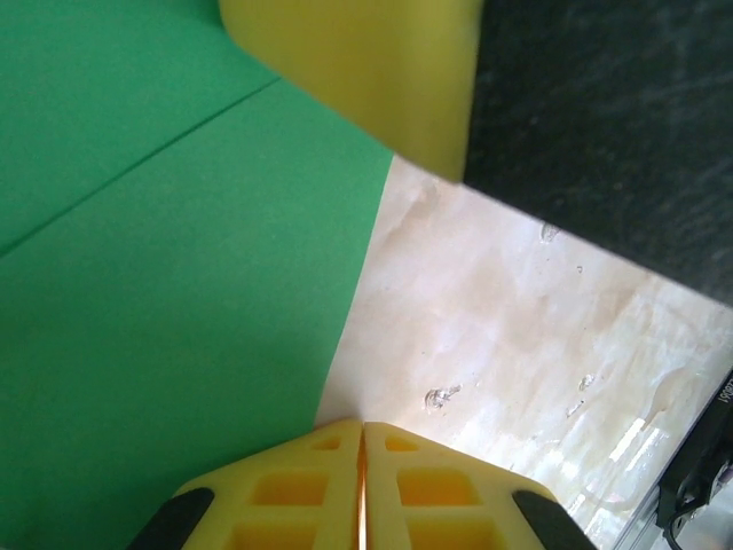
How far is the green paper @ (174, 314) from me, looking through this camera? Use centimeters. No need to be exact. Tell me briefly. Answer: Approximately 6 cm.
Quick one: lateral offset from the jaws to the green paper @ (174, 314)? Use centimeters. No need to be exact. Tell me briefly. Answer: From here, 3 cm left.
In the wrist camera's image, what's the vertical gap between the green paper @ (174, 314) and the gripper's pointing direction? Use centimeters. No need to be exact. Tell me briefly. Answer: That's 4 cm up, gripper frame.
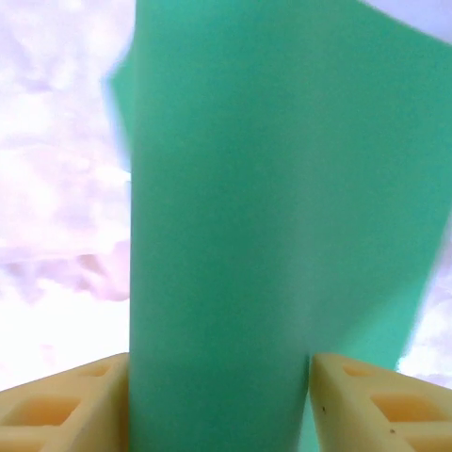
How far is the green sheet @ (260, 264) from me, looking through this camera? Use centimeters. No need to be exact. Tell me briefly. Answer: Approximately 7 cm.
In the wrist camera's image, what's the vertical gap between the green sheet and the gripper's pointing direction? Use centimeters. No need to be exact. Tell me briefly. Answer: That's 4 cm up, gripper frame.
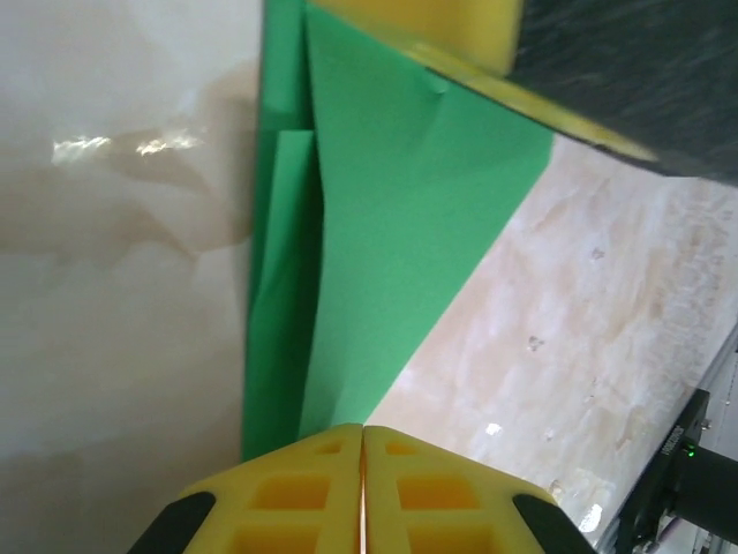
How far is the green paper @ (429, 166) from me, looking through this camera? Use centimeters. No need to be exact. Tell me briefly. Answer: Approximately 10 cm.
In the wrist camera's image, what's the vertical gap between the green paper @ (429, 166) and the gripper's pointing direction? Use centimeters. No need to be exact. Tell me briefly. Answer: That's 5 cm up, gripper frame.
